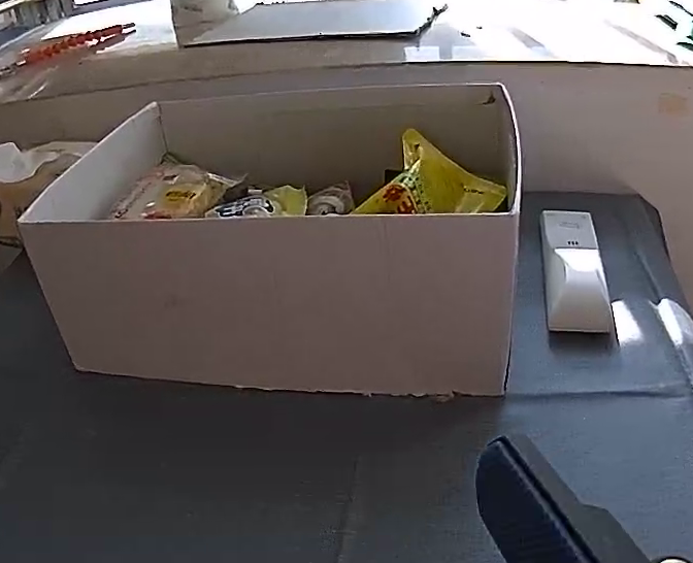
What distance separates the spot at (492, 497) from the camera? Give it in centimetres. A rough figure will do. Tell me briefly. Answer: Measured from the camera, the spot at (492, 497) is 11 centimetres away.
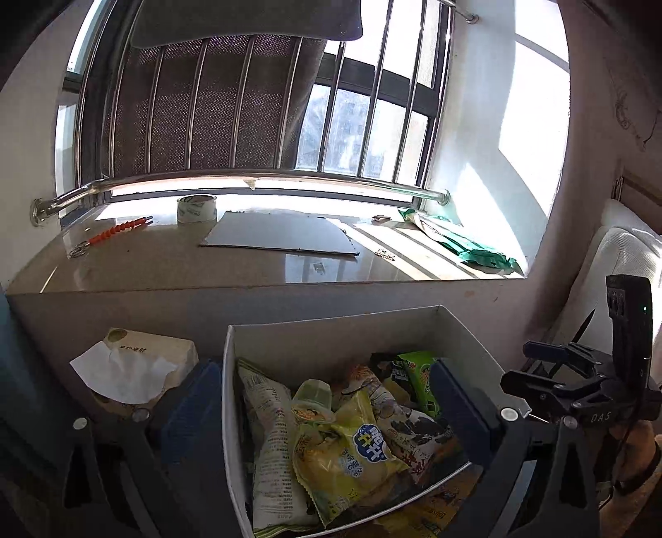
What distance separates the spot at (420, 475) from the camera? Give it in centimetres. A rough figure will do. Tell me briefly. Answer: Measured from the camera, the spot at (420, 475) is 20 centimetres away.
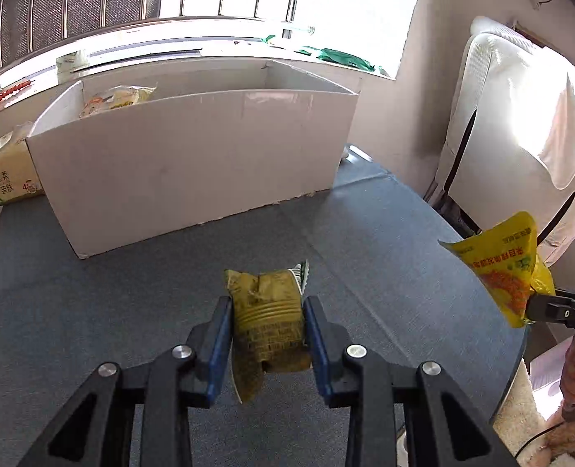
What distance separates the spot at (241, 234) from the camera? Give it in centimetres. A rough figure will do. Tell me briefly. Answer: Measured from the camera, the spot at (241, 234) is 23 centimetres away.
